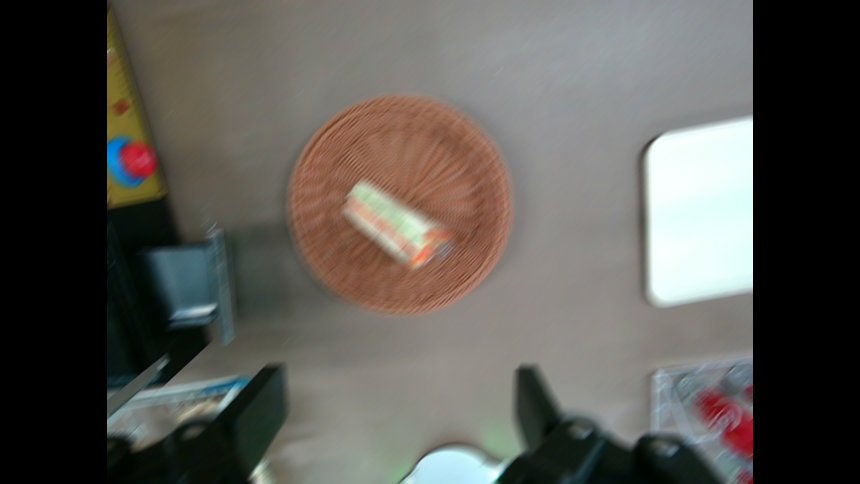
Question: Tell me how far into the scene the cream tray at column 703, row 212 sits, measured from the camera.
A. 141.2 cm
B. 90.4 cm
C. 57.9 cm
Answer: C.

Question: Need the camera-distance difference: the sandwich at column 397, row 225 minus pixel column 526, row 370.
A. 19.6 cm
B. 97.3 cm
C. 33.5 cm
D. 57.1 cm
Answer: C.

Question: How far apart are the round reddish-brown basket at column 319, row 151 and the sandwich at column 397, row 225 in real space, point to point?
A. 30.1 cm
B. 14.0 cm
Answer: B.

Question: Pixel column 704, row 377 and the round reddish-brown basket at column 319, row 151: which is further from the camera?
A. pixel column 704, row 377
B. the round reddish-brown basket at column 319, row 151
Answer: A.

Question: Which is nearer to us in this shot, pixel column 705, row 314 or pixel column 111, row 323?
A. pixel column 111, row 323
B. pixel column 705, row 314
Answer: A.

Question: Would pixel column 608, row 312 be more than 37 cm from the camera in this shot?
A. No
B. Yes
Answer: B.

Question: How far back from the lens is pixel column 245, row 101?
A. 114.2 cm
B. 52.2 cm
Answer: B.

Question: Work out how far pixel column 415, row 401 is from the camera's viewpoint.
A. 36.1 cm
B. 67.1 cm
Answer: B.

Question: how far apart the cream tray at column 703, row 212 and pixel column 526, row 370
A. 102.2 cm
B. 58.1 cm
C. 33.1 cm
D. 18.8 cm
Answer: B.

